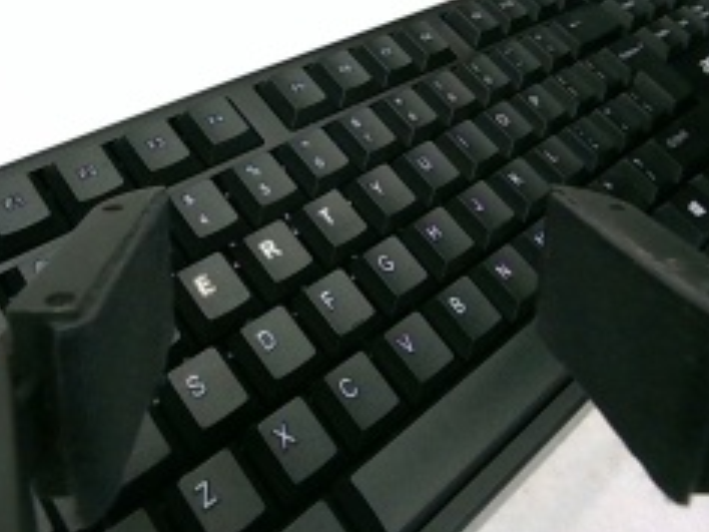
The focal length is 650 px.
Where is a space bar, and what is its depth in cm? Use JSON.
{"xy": [416, 473], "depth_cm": 13.9}
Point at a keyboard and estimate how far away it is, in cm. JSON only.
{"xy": [365, 395], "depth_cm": 14.5}
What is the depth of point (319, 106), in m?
0.192
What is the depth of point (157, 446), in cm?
12.8
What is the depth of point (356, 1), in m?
0.266
